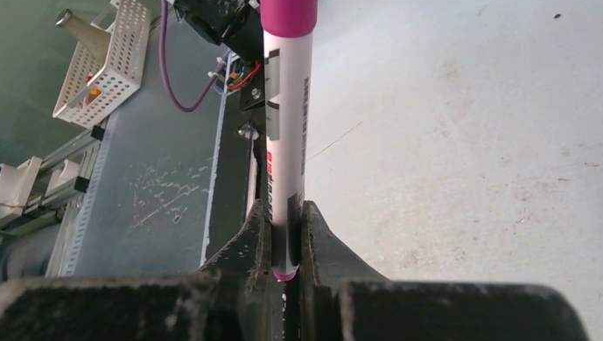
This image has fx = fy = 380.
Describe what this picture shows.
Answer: A dark gripper holds an upright white marker-like object with pink ends above a pale, scuffed surface, with a white basket and other equipment off to the left.
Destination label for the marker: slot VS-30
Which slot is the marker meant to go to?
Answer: The marker is meant to go to slot VS-30.
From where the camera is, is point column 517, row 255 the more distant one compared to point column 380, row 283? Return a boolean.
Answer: true
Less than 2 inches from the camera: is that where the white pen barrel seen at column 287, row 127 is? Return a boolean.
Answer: false
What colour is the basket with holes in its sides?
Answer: White
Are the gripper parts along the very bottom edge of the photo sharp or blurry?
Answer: Blurry
